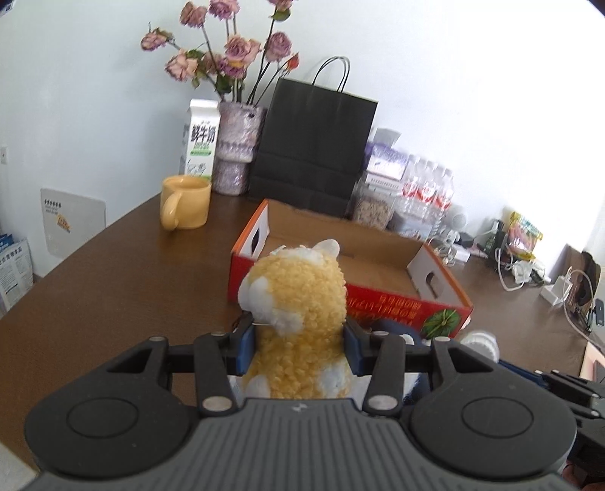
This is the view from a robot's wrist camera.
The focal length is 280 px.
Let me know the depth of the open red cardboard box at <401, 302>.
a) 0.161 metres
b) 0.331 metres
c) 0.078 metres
b) 0.331 metres
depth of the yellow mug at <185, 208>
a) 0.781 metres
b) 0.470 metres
b) 0.470 metres
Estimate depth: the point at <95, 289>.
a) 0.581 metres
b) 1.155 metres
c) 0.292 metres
c) 0.292 metres
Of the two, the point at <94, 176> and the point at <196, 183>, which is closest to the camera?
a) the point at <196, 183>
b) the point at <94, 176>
a) the point at <196, 183>
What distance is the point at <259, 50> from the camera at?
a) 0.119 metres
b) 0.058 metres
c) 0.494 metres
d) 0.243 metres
c) 0.494 metres
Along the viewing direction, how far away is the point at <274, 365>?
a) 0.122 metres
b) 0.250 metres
a) 0.122 metres
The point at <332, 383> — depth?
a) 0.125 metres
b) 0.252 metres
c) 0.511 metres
a) 0.125 metres
